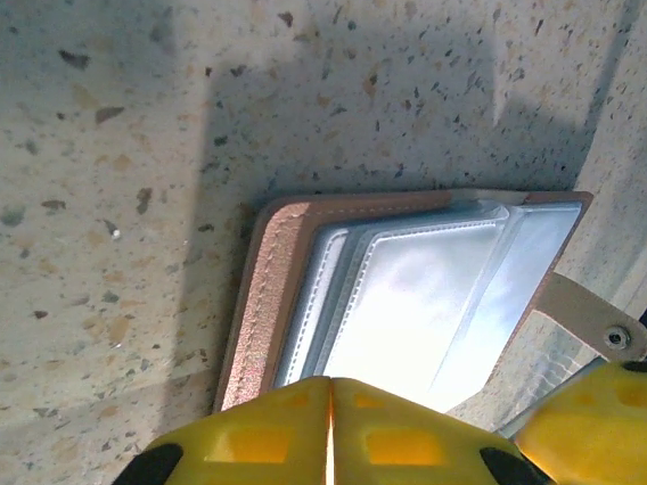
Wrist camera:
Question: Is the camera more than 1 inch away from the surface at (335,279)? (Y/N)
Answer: Y

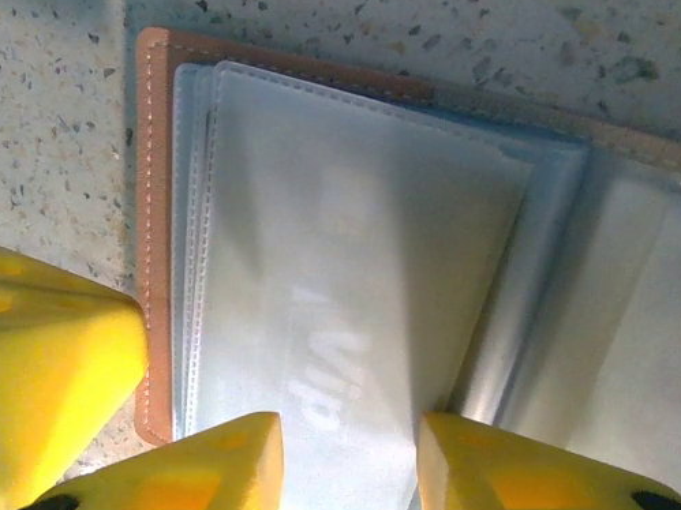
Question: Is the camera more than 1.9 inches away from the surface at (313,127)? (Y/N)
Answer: Y

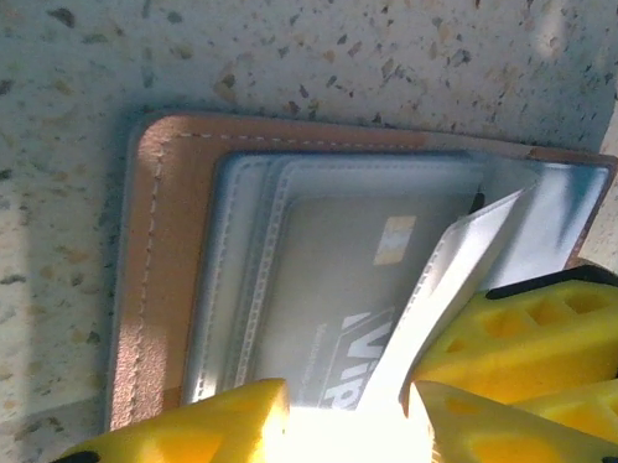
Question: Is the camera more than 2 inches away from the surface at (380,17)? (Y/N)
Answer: Y

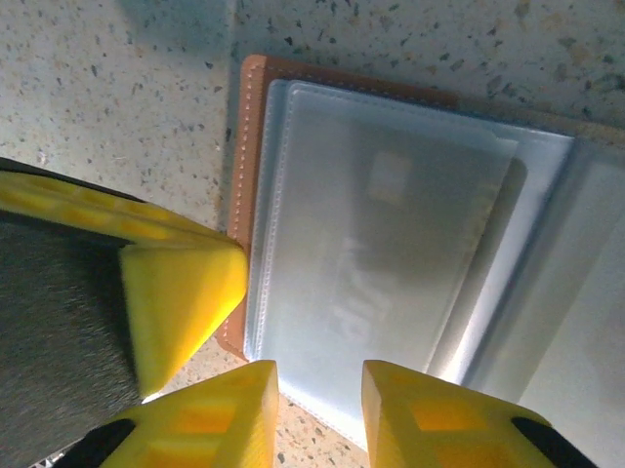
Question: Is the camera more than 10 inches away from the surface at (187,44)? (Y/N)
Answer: N

